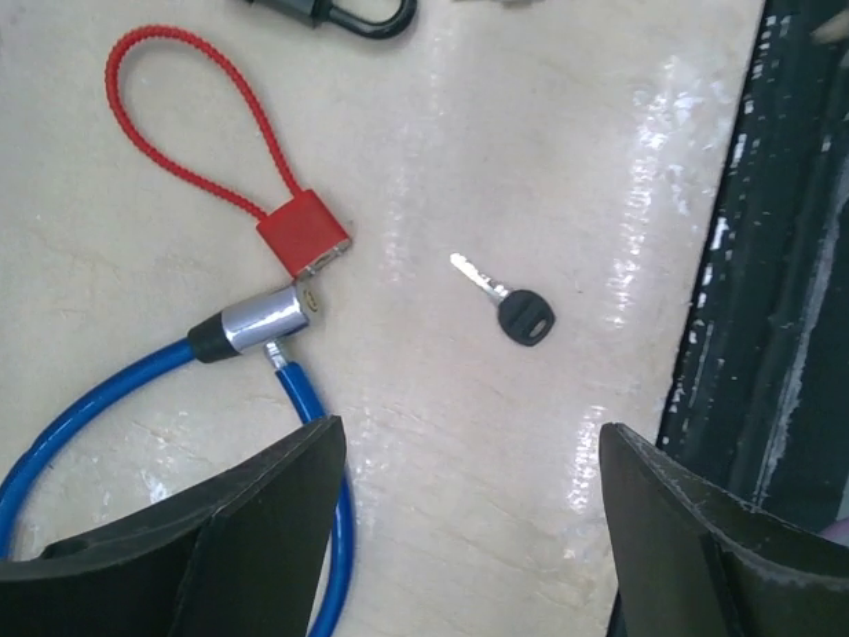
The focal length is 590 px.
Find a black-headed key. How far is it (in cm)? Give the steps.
Location: (527, 319)
Opposite edges: (467, 259), (545, 336)
Apparent span = √((545 − 467)² + (336 − 259)²) = 110 px
Physical span ≈ 5.7 cm
Depth = focal length × physical span / apparent span = 590 × 5.7 / 110 = 30.6 cm
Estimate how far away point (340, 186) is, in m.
0.299
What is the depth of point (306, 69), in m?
0.293
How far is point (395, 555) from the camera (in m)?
0.316
